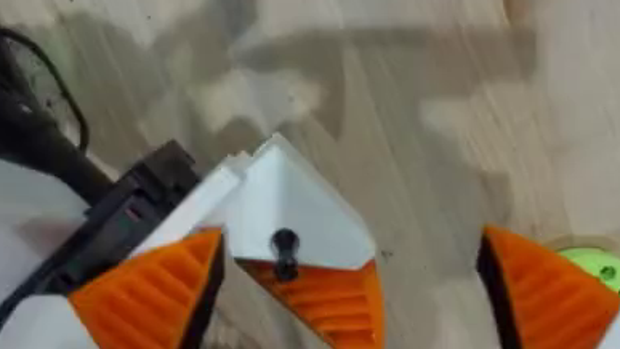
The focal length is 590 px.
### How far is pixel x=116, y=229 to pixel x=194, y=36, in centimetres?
That's roughly 19.5 cm.

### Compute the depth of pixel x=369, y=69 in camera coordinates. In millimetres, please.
Maybe 352 mm.

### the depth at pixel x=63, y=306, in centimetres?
About 13.1 cm from the camera.

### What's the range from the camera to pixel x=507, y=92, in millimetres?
350 mm from the camera.

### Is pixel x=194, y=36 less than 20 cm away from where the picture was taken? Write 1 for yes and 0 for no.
0

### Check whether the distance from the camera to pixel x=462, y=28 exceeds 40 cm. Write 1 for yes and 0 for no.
0

